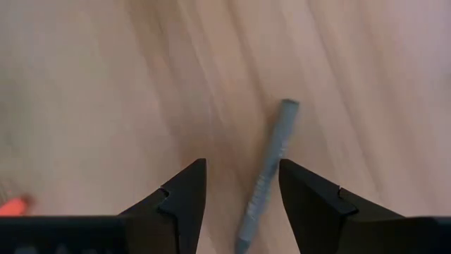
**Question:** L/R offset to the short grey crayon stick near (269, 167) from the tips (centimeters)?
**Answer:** Right 1.3 centimeters

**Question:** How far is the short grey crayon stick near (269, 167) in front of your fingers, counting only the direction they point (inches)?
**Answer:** Roughly 0.3 inches

